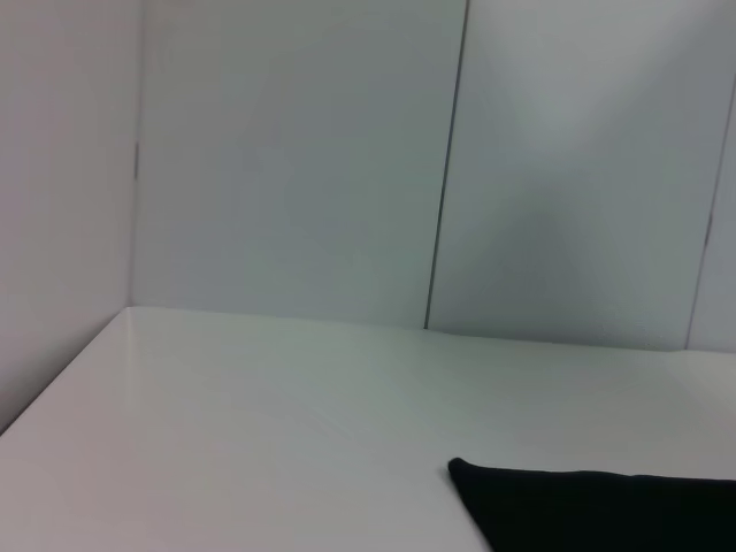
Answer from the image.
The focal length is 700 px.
### Measure the pale panelled wall at 344,173 to the spot at pixel 570,40, straight line. Give it in inches. Say it as you would aloud.
thirteen inches

### Measure the spot at pixel 311,190 to the spot at pixel 190,523, straight line. Give it in inches. Say it as you would aloud.
twenty-two inches

### Measure the spot at pixel 584,263 to the spot at pixel 96,446, straight line. Give it in inches. Say it as you would aloud.
twenty-seven inches

### Measure the spot at pixel 173,150 to the spot at pixel 633,282, straight line. Give it in inches. Say it as you would aloud.
twenty-five inches

